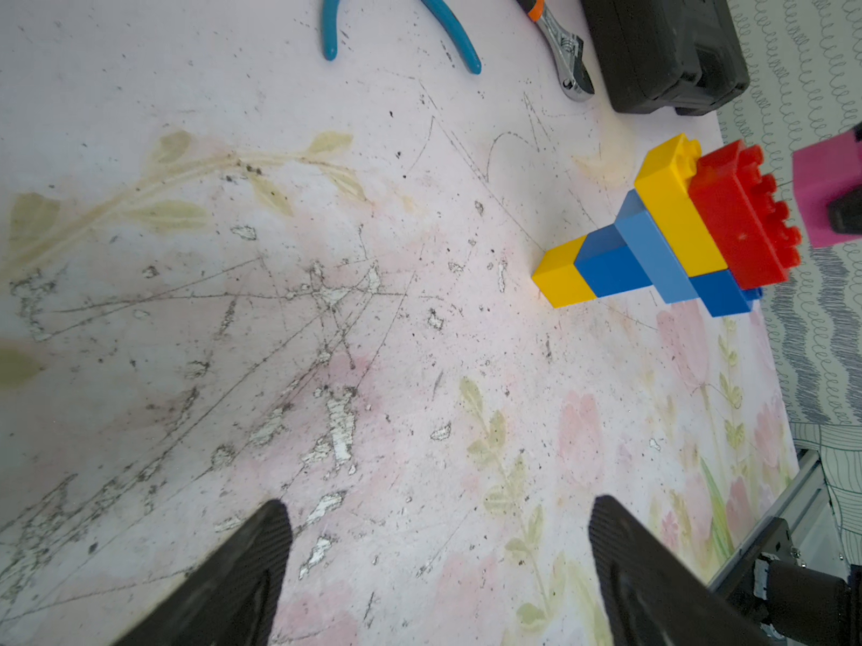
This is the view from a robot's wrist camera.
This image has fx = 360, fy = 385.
1. Find the gripper displacement, left-right and up-down in the camera view, that aligns it with the pink brick at <832, 190>. [cm]
right: 15.9 centimeters; up: 6.4 centimeters
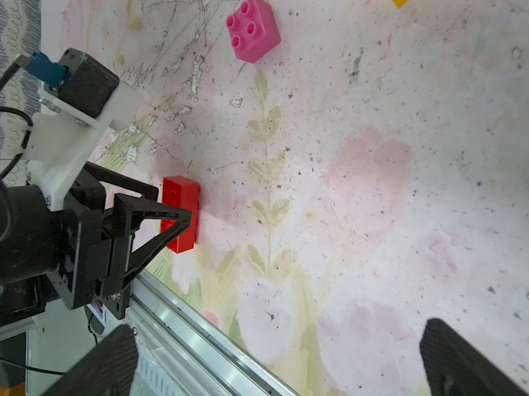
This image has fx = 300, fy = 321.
2. Find the gripper displacement, left-right and up-down in the camera view, that aligns it with the pink square brick at <254, 28>. [cm]
left: 1.7 centimeters; up: 7.7 centimeters
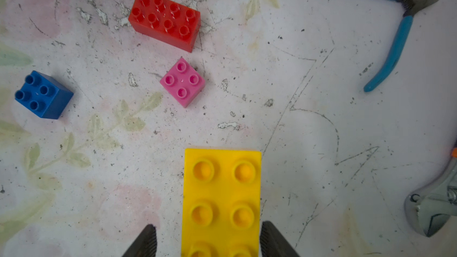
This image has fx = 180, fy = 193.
3. Find the gripper displacement, left-right and up-down in the camera view, that aligns it with the yellow oblong brick at <220, 218>. [cm]
right: 0.5 centimeters; up: 2.5 centimeters
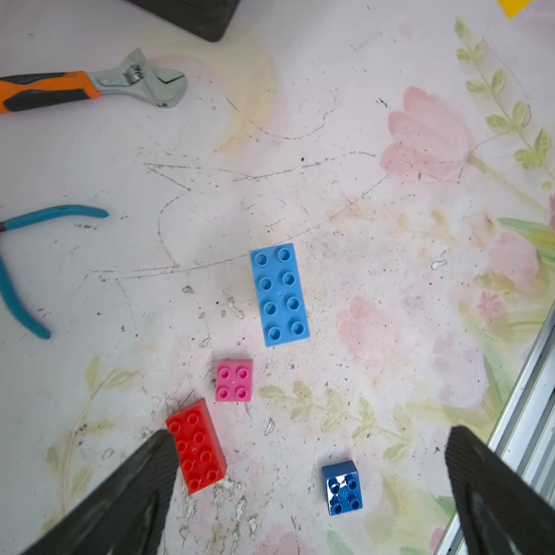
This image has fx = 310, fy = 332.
4. Find the gripper displacement, left-right and up-down in the camera view, that aligns it with the dark blue square brick at <342, 488>. [cm]
right: 2.8 centimeters; down: 20.7 centimeters
